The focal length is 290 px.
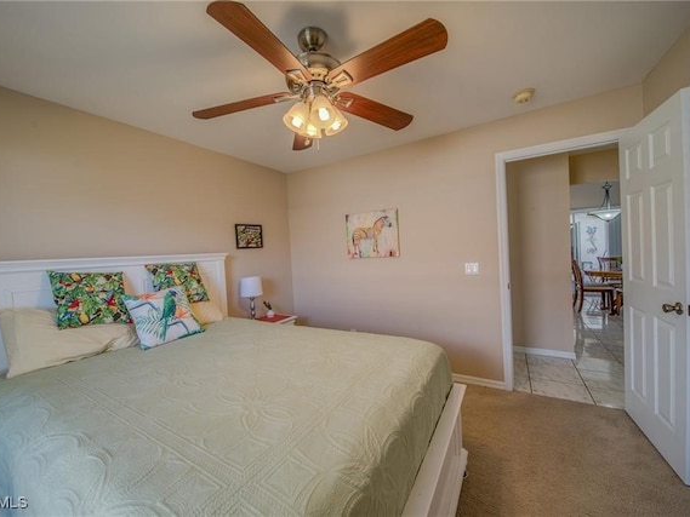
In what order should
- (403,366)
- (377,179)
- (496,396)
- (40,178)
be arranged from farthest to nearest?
(377,179) > (496,396) > (40,178) > (403,366)

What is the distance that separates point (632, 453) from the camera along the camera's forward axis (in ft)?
6.03

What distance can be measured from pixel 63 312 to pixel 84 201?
0.84 meters

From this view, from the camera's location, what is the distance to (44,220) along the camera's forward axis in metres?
1.79

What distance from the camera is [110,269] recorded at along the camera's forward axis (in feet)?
6.62

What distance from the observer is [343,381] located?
4.11ft

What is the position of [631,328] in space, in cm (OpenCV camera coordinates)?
(197, 49, 211)

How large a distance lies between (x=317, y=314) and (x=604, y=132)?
126 inches

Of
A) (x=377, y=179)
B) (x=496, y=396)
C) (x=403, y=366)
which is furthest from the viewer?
(x=377, y=179)

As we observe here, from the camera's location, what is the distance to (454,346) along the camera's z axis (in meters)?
2.91

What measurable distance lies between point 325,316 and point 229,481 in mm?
2956

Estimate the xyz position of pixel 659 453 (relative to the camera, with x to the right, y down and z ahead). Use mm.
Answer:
(1860, 1161, 1820)

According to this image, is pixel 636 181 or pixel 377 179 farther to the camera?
pixel 377 179

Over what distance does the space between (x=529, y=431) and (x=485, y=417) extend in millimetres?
280

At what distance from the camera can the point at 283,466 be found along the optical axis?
0.76 metres

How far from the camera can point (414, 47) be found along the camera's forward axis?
1.13 metres

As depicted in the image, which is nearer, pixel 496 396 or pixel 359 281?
pixel 496 396

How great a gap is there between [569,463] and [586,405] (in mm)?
842

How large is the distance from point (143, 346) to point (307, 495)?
5.15ft

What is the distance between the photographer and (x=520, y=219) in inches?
143

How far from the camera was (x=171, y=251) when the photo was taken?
8.24 ft

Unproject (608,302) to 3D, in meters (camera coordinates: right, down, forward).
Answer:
(4.87, 0.81, 5.64)

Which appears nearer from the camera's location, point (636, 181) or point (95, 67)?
point (95, 67)
